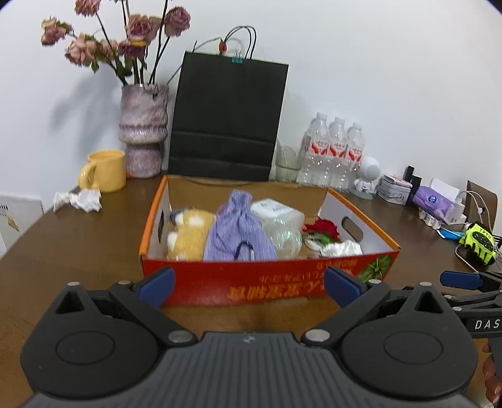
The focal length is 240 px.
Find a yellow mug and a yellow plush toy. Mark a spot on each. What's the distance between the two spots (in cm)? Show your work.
Yellow mug: pixel (105, 170), depth ≈ 43.7 cm
Yellow plush toy: pixel (191, 232), depth ≈ 28.0 cm
Gap in the image plane ≈ 26.8 cm
Depth gap = 43.7 - 28.0 = 15.7 cm
Distance = sqrt(gap in the image plane^2 + depth gap^2) = sqrt(26.8^2 + 15.7^2) = 31.1 cm
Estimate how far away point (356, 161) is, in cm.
66.3
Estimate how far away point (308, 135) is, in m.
0.64
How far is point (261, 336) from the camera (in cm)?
6.0
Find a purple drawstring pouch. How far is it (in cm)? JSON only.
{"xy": [237, 232], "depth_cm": 29.6}
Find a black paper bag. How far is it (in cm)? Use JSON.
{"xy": [227, 119], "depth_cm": 52.2}
